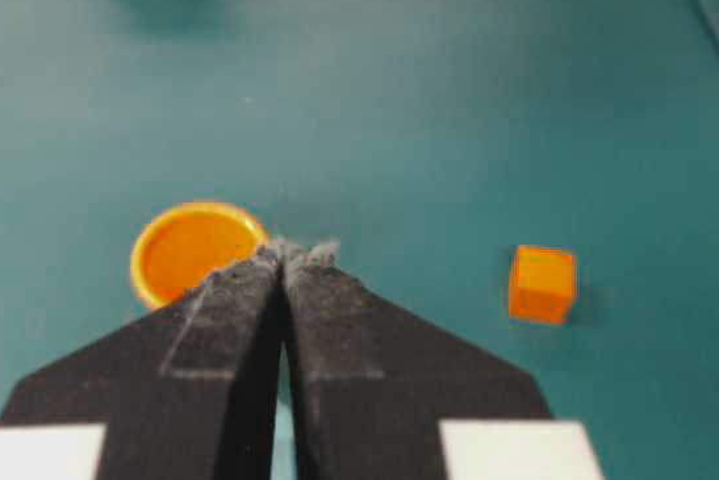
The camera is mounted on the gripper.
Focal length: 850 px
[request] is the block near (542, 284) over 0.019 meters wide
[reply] yes
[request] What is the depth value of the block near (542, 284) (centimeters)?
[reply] 40.5
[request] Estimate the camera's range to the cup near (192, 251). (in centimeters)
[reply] 38.6
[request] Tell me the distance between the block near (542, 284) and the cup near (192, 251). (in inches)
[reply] 6.5
